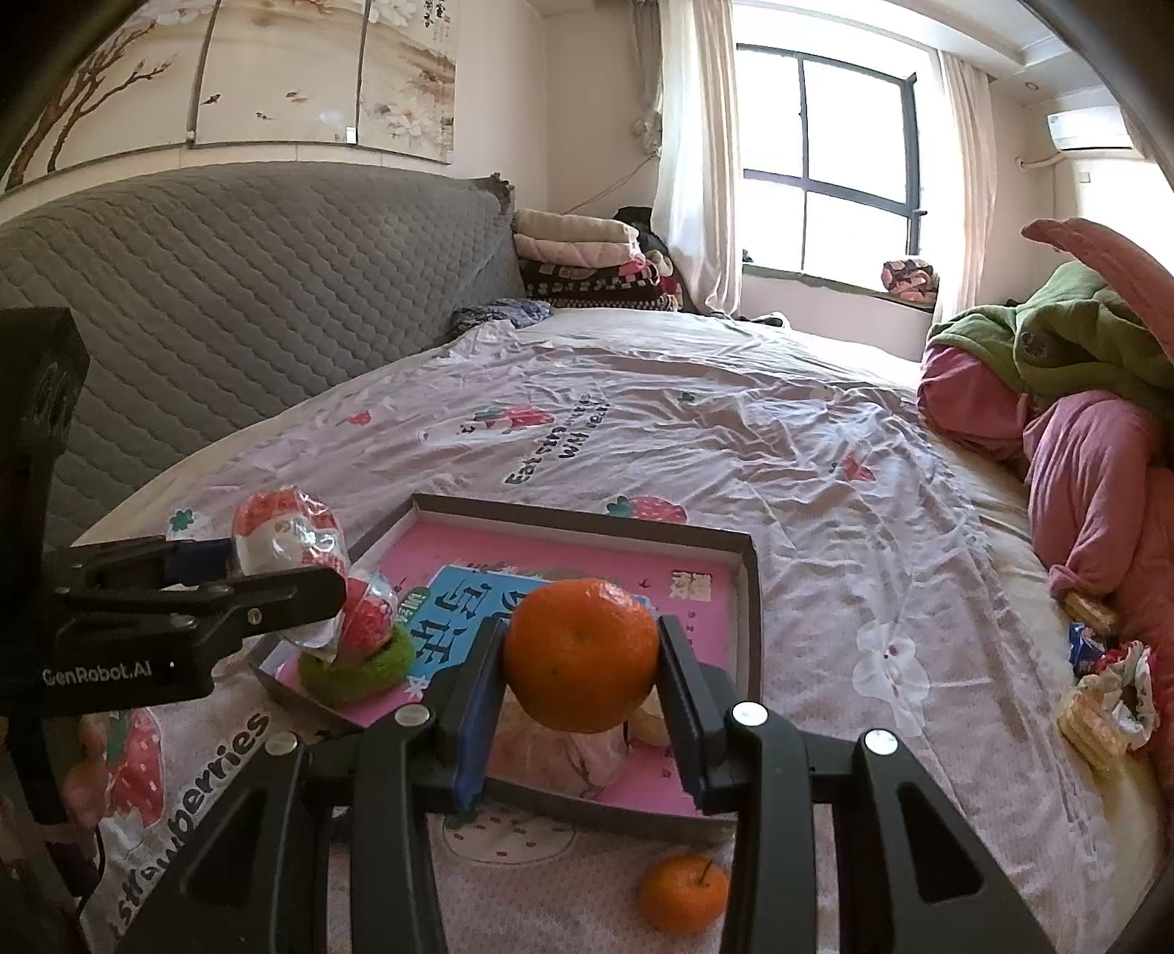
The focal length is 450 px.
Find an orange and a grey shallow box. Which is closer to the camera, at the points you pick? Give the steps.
Orange: pixel (580, 643), depth ≈ 9.9 cm
Grey shallow box: pixel (682, 541), depth ≈ 35.4 cm
Depths: 9.9 < 35.4
Closer to the camera: orange
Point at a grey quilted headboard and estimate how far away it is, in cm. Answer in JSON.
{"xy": [230, 306], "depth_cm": 58.7}
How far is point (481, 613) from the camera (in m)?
0.313
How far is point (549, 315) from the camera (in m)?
1.501
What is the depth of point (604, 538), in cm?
37.2
